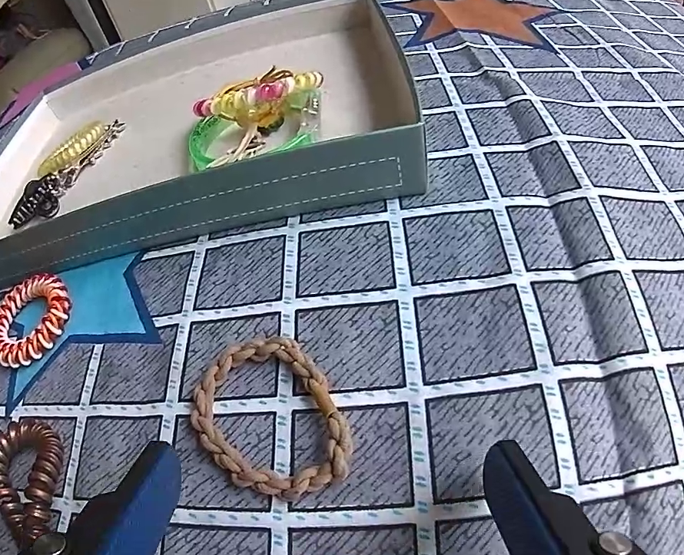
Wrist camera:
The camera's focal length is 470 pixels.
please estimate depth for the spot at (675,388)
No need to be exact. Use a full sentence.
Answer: Seen from the camera, the spot at (675,388) lies at a depth of 13 cm.
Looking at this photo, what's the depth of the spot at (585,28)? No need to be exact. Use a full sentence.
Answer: The estimated depth of the spot at (585,28) from the camera is 29 cm.
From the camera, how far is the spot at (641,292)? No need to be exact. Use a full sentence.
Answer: The camera is separated from the spot at (641,292) by 15 cm.
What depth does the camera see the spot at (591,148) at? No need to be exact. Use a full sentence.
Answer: The distance between the camera and the spot at (591,148) comes out to 20 cm.
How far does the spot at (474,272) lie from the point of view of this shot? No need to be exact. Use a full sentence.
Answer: The spot at (474,272) sits 17 cm from the camera.
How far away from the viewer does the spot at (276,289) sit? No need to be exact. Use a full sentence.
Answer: In this image, the depth of the spot at (276,289) is roughly 18 cm.
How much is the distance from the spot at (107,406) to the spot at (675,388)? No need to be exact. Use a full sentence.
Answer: Between the spot at (107,406) and the spot at (675,388), the distance is 21 cm.
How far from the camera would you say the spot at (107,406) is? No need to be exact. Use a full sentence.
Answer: From where the picture was taken, the spot at (107,406) is about 16 cm away.
